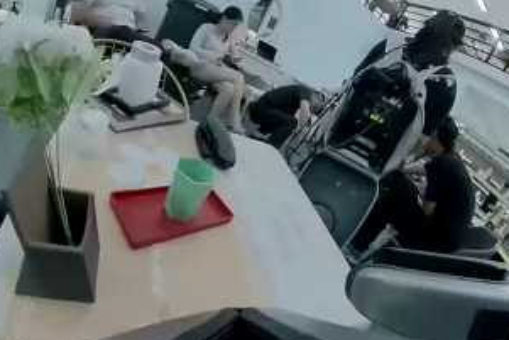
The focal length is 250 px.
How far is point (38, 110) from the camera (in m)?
0.211
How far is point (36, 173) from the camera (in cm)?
19.3
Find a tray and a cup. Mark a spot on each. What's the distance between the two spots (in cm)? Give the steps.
Tray: at (151, 220), depth: about 38.3 cm
Cup: at (191, 188), depth: about 37.2 cm
Offset across the image: about 8.3 cm
Depth offset = 38.3 - 37.2 = 1.1 cm
Total distance = sqrt(offset across the image^2 + depth offset^2) = sqrt(8.3^2 + 1.1^2) = 8.4 cm
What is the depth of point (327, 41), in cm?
348.4
